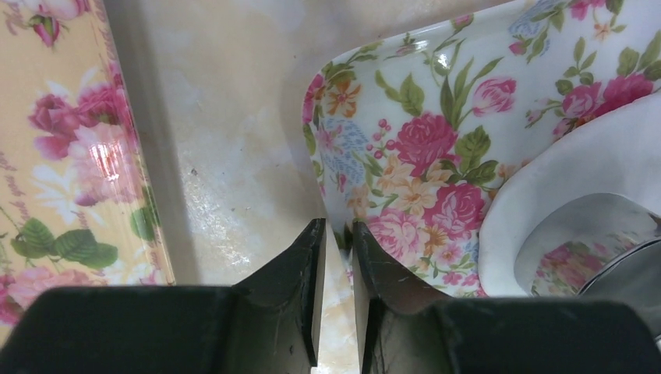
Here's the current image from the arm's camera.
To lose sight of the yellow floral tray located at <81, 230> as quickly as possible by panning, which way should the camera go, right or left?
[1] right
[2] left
[1]
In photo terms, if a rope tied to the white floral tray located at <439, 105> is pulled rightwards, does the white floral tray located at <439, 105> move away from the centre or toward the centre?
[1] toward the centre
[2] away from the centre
[2]
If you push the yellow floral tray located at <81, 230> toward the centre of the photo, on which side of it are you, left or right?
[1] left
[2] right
[1]
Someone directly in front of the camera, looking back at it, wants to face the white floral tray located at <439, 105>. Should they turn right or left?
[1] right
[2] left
[2]
